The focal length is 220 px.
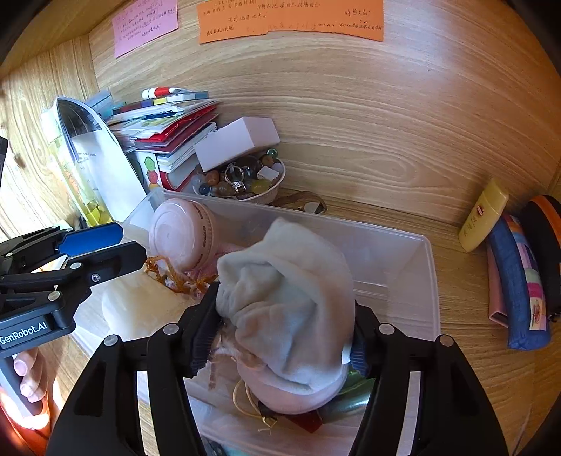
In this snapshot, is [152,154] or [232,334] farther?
[152,154]

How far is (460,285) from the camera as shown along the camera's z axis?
0.593 ft

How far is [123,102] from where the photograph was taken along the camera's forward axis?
25.3cm

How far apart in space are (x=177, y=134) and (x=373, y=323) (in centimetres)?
22.5

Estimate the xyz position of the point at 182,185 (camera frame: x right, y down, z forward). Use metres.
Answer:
(-0.109, -0.055, 0.230)

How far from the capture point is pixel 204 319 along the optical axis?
3.23 inches

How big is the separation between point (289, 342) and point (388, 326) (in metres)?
0.042

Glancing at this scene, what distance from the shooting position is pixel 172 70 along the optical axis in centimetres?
20.9

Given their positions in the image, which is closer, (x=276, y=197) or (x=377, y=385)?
(x=377, y=385)

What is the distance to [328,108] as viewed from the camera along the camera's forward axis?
0.209 meters

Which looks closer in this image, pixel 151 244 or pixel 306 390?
pixel 306 390

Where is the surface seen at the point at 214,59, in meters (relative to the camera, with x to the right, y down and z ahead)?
(-0.077, -0.211, 0.193)

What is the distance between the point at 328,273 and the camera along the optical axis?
88 millimetres

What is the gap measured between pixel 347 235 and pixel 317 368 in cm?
10.7

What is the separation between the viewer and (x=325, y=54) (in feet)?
0.533

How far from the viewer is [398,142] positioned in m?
0.207

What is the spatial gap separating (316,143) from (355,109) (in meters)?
0.066
